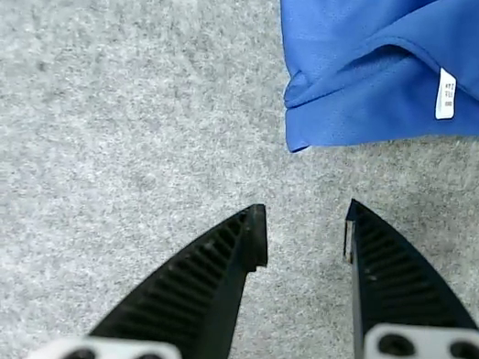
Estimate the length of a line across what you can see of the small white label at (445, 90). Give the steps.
Real size ≈ 2.2 cm
Edges: (444, 119), (447, 72)
Apparent size = sqrt((447 - 444)^2 + (119 - 72)^2) = 47 px
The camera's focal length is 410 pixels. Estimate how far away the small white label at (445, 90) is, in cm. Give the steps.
Depth = focal length * real size / apparent size = 410 * 2.2 / 47 = 19.2 cm
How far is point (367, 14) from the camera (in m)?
0.185
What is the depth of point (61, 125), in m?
0.207
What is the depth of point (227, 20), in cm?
19.2
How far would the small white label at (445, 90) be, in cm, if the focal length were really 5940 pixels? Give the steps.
Depth = focal length * real size / apparent size = 5940 * 2.2 / 47 = 278.0 cm
